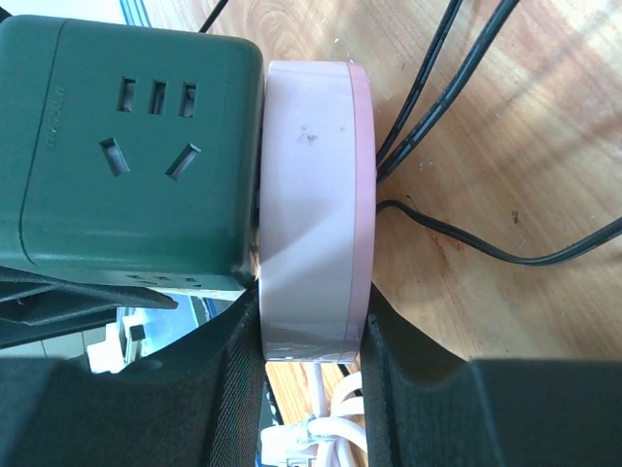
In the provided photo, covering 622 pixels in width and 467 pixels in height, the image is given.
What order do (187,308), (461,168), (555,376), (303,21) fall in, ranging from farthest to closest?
(187,308) > (303,21) > (461,168) > (555,376)

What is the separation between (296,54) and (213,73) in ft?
0.434

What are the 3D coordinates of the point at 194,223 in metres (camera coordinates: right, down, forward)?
(-0.024, -0.002, 0.089)

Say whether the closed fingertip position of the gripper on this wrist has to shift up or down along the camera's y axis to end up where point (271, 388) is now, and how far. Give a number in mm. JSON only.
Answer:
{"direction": "down", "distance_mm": 93}

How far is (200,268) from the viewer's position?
0.091 meters

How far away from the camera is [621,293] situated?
9.7 cm

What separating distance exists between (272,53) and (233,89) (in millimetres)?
157

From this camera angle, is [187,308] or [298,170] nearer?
[298,170]

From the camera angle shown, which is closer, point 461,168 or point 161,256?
point 161,256

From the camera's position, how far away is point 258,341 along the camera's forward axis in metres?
0.112

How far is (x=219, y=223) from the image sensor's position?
0.294 ft

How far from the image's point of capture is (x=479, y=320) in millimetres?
136

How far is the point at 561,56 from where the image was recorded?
4.04 inches

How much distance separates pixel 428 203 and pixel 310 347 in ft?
0.226

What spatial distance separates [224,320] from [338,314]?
0.092ft

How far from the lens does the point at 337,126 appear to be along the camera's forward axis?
0.099 m

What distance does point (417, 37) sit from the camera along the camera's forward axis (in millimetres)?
143

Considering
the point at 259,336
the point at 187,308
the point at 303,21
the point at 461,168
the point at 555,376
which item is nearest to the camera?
the point at 555,376

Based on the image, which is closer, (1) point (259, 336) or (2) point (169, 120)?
(2) point (169, 120)

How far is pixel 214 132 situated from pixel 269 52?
6.56 inches

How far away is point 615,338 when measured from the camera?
0.100 meters

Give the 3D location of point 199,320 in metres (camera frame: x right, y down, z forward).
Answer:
(-0.112, 0.088, 0.431)

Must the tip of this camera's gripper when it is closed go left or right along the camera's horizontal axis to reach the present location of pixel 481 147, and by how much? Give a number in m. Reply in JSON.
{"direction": "right", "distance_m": 0.051}

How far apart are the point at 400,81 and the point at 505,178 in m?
0.057

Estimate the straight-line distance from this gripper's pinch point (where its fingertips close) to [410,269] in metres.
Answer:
0.039

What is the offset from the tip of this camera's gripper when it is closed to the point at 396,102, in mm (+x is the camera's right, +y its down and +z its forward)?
(30, -68, 7)

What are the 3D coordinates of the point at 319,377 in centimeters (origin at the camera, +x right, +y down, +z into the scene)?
(0.5, 7.8, 22.7)
